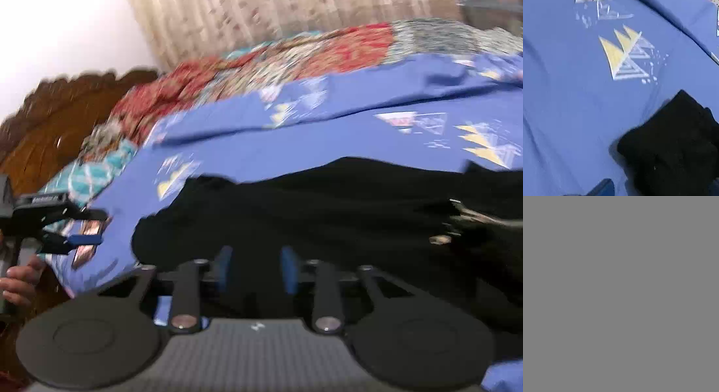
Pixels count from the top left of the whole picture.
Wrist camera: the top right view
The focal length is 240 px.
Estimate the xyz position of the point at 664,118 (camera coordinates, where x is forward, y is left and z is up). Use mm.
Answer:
(265, -48, -23)

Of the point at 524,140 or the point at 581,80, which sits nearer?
the point at 524,140

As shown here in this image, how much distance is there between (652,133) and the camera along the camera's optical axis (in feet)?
0.805

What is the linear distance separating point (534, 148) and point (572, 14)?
23.6 cm

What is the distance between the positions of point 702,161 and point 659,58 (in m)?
0.220

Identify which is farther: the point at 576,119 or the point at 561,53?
the point at 561,53

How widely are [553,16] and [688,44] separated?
289 millimetres

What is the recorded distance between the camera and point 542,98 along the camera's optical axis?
0.242 meters

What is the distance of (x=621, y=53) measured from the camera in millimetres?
351

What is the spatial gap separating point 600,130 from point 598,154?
0.030 metres

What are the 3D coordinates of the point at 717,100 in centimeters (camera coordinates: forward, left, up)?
(41.5, -17.5, -0.2)

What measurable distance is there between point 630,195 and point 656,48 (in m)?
0.274

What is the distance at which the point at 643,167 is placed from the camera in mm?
222

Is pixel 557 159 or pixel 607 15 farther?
pixel 607 15

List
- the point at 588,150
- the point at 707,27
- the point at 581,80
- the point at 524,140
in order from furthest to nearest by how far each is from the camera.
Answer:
the point at 707,27 > the point at 581,80 > the point at 588,150 > the point at 524,140

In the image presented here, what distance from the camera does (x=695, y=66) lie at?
44.8 centimetres

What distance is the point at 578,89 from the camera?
274 millimetres

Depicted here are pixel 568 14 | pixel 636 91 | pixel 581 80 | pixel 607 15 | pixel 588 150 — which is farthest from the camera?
pixel 607 15

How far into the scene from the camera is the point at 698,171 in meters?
0.216

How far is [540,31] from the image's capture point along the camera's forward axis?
0.996 ft

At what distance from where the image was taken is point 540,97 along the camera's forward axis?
0.242 m

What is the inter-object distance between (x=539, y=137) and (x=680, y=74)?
0.880ft

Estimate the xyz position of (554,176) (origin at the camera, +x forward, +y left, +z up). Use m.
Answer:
(0.195, 0.059, -0.065)
